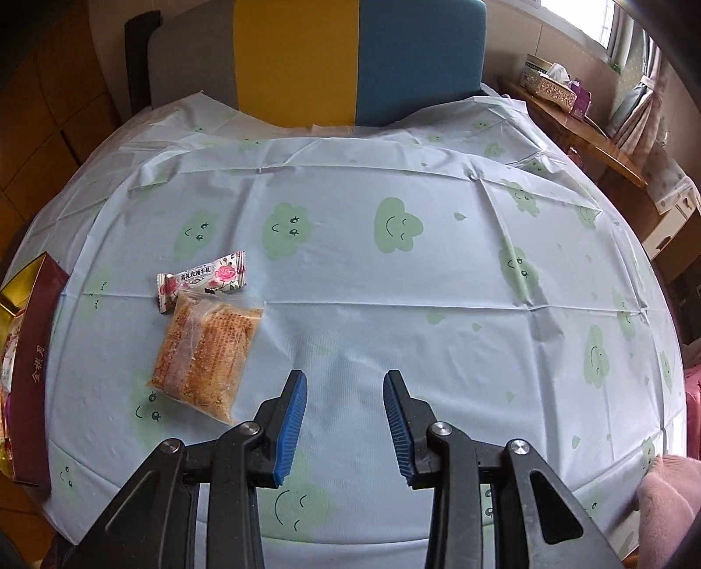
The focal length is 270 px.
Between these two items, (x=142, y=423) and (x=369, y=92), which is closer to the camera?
(x=142, y=423)

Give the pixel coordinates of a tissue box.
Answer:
(557, 88)

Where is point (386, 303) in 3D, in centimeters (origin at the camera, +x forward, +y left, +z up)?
(19.4, -3.0, 0.1)

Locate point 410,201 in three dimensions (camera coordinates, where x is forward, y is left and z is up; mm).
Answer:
(244, -65, 102)

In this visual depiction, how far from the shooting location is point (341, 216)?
0.23 meters

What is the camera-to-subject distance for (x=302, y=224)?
22.9 cm

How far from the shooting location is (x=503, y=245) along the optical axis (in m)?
0.22

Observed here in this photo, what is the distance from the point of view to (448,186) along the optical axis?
258mm

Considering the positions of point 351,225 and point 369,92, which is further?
point 369,92

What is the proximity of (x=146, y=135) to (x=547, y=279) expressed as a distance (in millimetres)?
714

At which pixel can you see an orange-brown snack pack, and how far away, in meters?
(206, 350), 0.153 meters

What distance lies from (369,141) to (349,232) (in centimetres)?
16.7

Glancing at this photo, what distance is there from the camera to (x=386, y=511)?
0.13 meters

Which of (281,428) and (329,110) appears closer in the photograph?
(281,428)

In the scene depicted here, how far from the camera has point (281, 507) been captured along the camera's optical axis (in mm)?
126

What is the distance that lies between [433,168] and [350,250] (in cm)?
16.2

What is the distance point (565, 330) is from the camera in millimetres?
180

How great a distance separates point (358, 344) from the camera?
0.590 ft

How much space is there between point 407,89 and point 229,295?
0.77 m

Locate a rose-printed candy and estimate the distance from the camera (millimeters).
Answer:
(204,276), 187 millimeters
